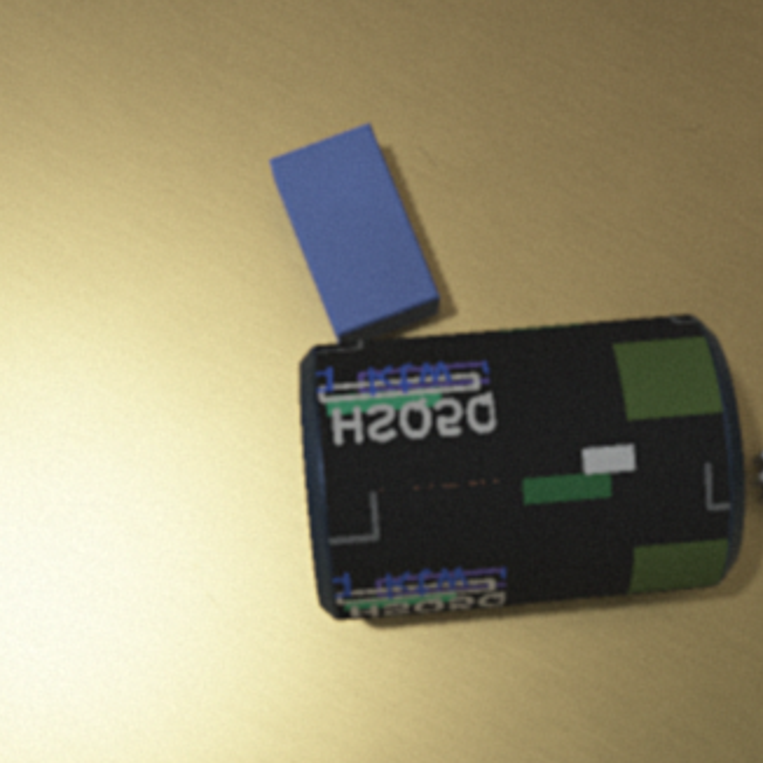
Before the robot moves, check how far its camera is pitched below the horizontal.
about 80°
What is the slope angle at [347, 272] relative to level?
about 0°
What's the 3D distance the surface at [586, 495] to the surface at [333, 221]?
about 4.6 inches
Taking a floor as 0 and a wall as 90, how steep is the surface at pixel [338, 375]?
about 40°
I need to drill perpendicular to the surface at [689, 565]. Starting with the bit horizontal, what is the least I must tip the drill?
about 30°
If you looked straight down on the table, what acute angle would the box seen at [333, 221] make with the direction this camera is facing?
about 20°
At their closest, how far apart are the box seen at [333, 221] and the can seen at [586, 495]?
about 0.3 inches
